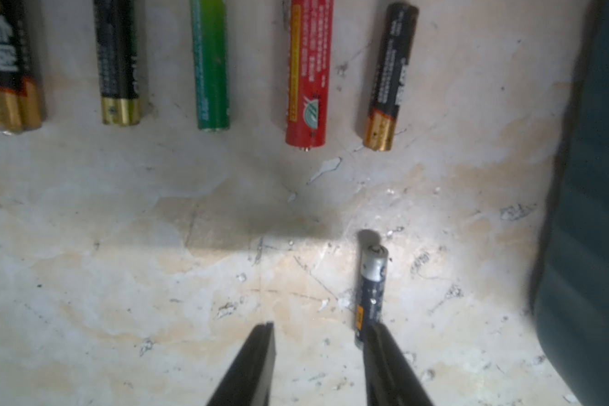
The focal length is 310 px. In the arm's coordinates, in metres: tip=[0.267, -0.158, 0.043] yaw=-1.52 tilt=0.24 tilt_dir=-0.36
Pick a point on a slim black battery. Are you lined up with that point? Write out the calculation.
Slim black battery: pixel (373, 265)
Where the gripper would land: (320, 277)
Offset right in the picture ≈ 0.018 m
Offset up in the picture ≈ 0.009 m
Picture right, in the arm's axes = (cos(yaw), sin(yaw)) = (cos(-1.52), sin(-1.52)) = (0.051, -0.999)
Picture up, in the arm's axes = (-sin(yaw), cos(yaw)) = (0.999, 0.051)
Move = offset right * picture right + offset up * picture up = 0.018 * (0.051, -0.999) + 0.009 * (0.999, 0.051) = (0.010, -0.018) m
Goal = tip + move = (0.267, -0.158) + (0.010, -0.018) = (0.277, -0.176) m
Distance to move = sqrt(0.010^2 + (-0.018)^2) = 0.021 m
Lined up (within 0.02 m)? 0.021 >= 0.02, so no
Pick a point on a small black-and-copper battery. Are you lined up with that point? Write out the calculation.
Small black-and-copper battery: pixel (394, 55)
Where the gripper would land: (320, 277)
Offset right in the picture ≈ 0.022 m
Offset up in the picture ≈ 0.079 m
Picture right, in the arm's axes = (cos(yaw), sin(yaw)) = (cos(-1.52), sin(-1.52)) = (0.051, -0.999)
Picture up, in the arm's axes = (-sin(yaw), cos(yaw)) = (0.999, 0.051)
Move = offset right * picture right + offset up * picture up = 0.022 * (0.051, -0.999) + 0.079 * (0.999, 0.051) = (0.080, -0.018) m
Goal = tip + move = (0.267, -0.158) + (0.080, -0.018) = (0.347, -0.176) m
Distance to move = sqrt(0.080^2 + (-0.018)^2) = 0.082 m
Lined up (within 0.02 m)? 0.082 >= 0.02, so no
